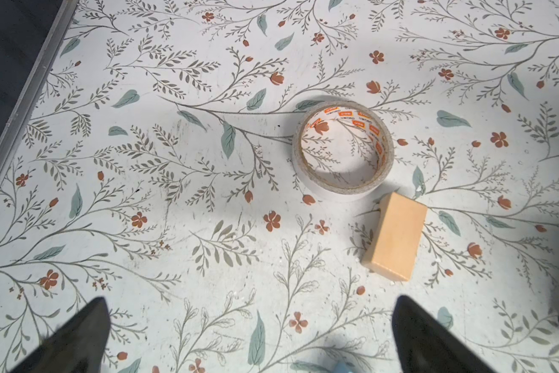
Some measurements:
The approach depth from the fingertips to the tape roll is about 20.3 centimetres.
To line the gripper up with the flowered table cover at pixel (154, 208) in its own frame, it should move 9.1 centimetres left and 8.6 centimetres down.
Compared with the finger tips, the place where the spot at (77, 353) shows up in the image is lower.
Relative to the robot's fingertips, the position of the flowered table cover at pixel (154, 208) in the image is higher.
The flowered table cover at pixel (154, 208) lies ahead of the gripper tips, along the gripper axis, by 16.6 centimetres.
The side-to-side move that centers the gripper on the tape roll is 9.7 centimetres right.
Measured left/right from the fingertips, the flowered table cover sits 9.1 centimetres left.
